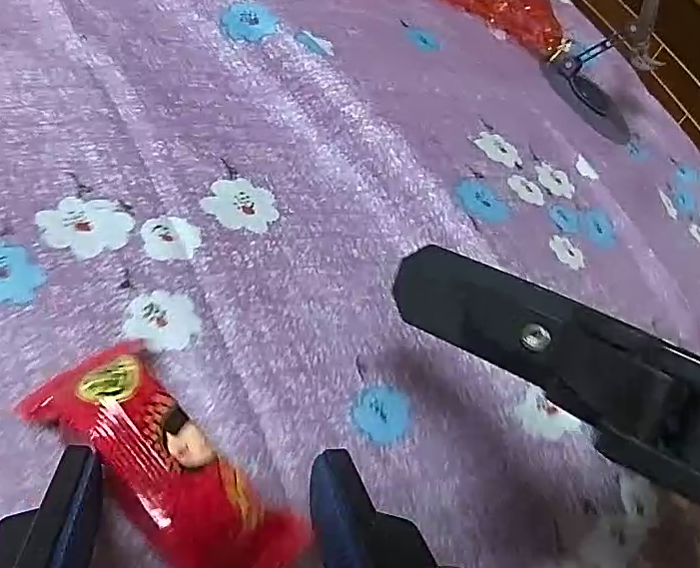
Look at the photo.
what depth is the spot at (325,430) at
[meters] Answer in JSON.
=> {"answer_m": 0.156}
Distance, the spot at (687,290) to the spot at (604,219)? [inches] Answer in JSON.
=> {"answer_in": 2.7}
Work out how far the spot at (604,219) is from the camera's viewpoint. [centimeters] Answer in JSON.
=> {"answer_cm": 29.9}
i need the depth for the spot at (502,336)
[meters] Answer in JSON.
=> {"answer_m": 0.124}
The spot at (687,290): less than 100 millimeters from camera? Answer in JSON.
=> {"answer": false}
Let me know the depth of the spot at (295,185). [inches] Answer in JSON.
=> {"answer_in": 8.1}
